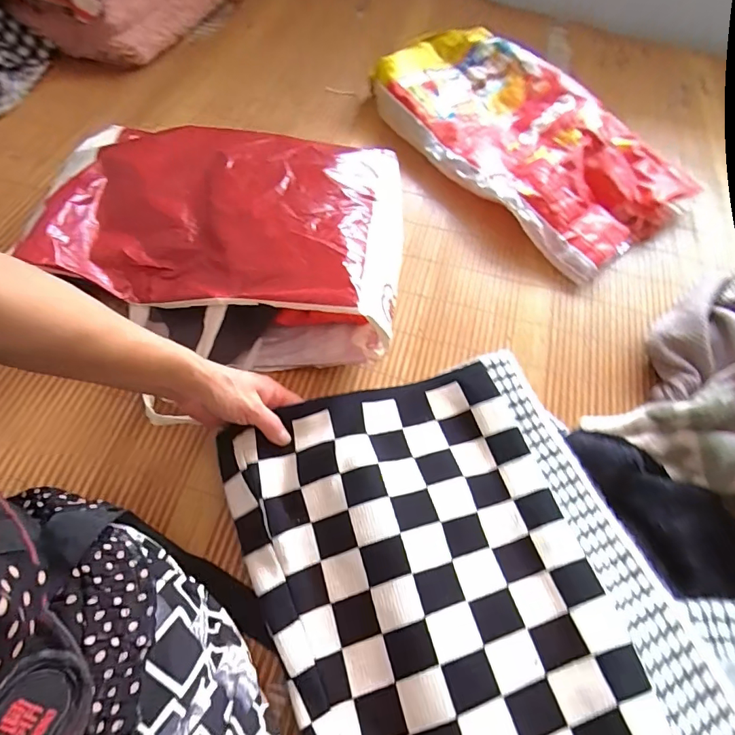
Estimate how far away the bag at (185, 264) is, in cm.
55.1
